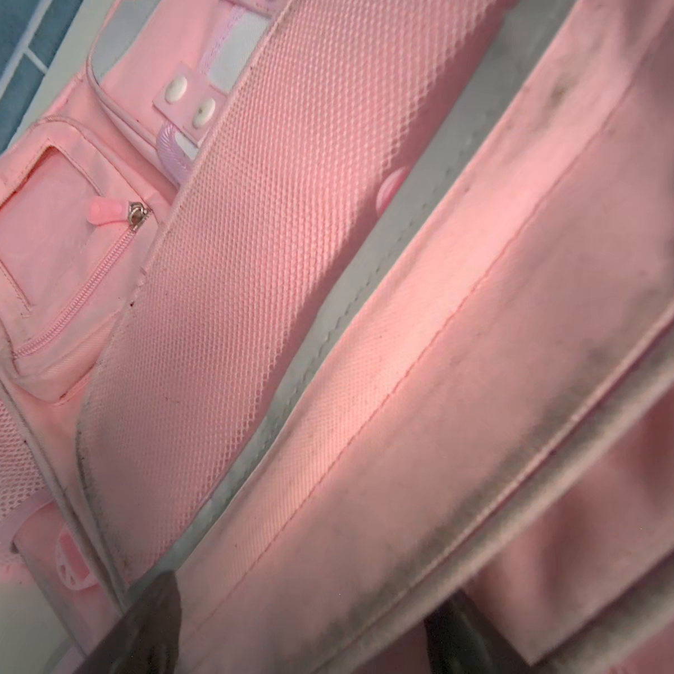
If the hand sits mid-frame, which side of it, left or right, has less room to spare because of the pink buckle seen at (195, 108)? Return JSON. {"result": "left"}
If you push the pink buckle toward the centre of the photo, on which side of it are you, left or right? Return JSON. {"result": "left"}
